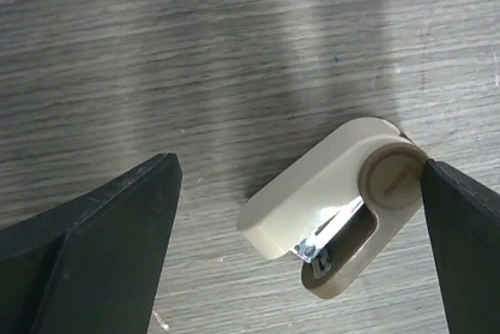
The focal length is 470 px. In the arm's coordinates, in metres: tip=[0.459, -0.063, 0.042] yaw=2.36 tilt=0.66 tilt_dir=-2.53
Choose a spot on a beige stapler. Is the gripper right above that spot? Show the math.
Beige stapler: pixel (330, 203)
Going straight down, the gripper lands at: (291, 143)
Gap right in the image ~ 0.010 m
Gap up in the image ~ -0.013 m
Image right, in the arm's axes = (cos(yaw), sin(yaw)) = (cos(2.36), sin(2.36)) = (-0.710, 0.704)
Image up, in the arm's axes = (-sin(yaw), cos(yaw)) = (-0.704, -0.710)
Move = gap right * image right + gap up * image up = 0.010 * (-0.710, 0.704) + (-0.013) * (-0.704, -0.710) = (0.002, 0.016) m
Goal = tip + move = (0.459, -0.063) + (0.002, 0.016) = (0.461, -0.047) m
Distance to move = sqrt(0.002**2 + 0.016**2) = 0.016 m
Lined up (within 0.02 m)? 0.016 < 0.02, so yes
